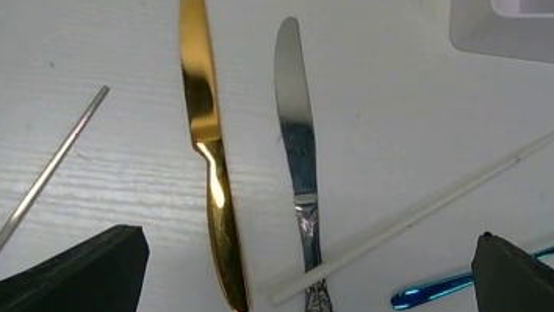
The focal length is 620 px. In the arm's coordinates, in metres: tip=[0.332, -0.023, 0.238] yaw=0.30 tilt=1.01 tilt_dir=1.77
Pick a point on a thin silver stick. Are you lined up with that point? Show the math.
Thin silver stick: at (35, 188)
Going straight down, the gripper lands at: (259, 247)
Error right in the picture ~ -0.130 m
Error up in the picture ~ 0.031 m
Picture right, in the arm's axes = (cos(yaw), sin(yaw)) = (cos(0.30), sin(0.30)) = (0.955, 0.296)
Picture up, in the arm's axes = (-sin(yaw), cos(yaw)) = (-0.296, 0.955)
Move = error right * picture right + error up * picture up = -0.130 * (0.955, 0.296) + 0.031 * (-0.296, 0.955) = (-0.133, -0.009) m
Target = tip + move = (0.332, -0.023) + (-0.133, -0.009) = (0.199, -0.032) m
Distance to move = sqrt((-0.133)**2 + (-0.009)**2) = 0.133 m
Lined up (within 0.02 m)? 0.133 >= 0.02, so no
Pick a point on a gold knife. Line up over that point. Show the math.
Gold knife: at (210, 156)
Going straight down, the gripper lands at: (259, 247)
Error right in the picture ~ -0.031 m
Error up in the picture ~ 0.053 m
Picture right, in the arm's axes = (cos(yaw), sin(yaw)) = (cos(0.30), sin(0.30)) = (0.955, 0.296)
Picture up, in the arm's axes = (-sin(yaw), cos(yaw)) = (-0.296, 0.955)
Move = error right * picture right + error up * picture up = -0.031 * (0.955, 0.296) + 0.053 * (-0.296, 0.955) = (-0.045, 0.041) m
Target = tip + move = (0.332, -0.023) + (-0.045, 0.041) = (0.287, 0.018) m
Distance to move = sqrt((-0.045)**2 + 0.041**2) = 0.061 m
Already lined up (within 0.02 m)? 0.061 >= 0.02, so no
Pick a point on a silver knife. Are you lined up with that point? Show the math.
Silver knife: at (304, 210)
Going straight down, the gripper lands at: (259, 247)
Error right in the picture ~ 0.027 m
Error up in the picture ~ 0.022 m
Picture right, in the arm's axes = (cos(yaw), sin(yaw)) = (cos(0.30), sin(0.30)) = (0.955, 0.296)
Picture up, in the arm's axes = (-sin(yaw), cos(yaw)) = (-0.296, 0.955)
Move = error right * picture right + error up * picture up = 0.027 * (0.955, 0.296) + 0.022 * (-0.296, 0.955) = (0.019, 0.029) m
Target = tip + move = (0.332, -0.023) + (0.019, 0.029) = (0.351, 0.006) m
Distance to move = sqrt(0.019**2 + 0.029**2) = 0.035 m
Lined up (within 0.02 m)? 0.035 >= 0.02, so no
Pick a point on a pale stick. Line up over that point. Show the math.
Pale stick: at (424, 214)
Going straight down, the gripper lands at: (259, 247)
Error right in the picture ~ 0.103 m
Error up in the picture ~ 0.022 m
Picture right, in the arm's axes = (cos(yaw), sin(yaw)) = (cos(0.30), sin(0.30)) = (0.955, 0.296)
Picture up, in the arm's axes = (-sin(yaw), cos(yaw)) = (-0.296, 0.955)
Move = error right * picture right + error up * picture up = 0.103 * (0.955, 0.296) + 0.022 * (-0.296, 0.955) = (0.092, 0.051) m
Target = tip + move = (0.332, -0.023) + (0.092, 0.051) = (0.424, 0.028) m
Distance to move = sqrt(0.092**2 + 0.051**2) = 0.105 m
Already lined up (within 0.02 m)? 0.105 >= 0.02, so no
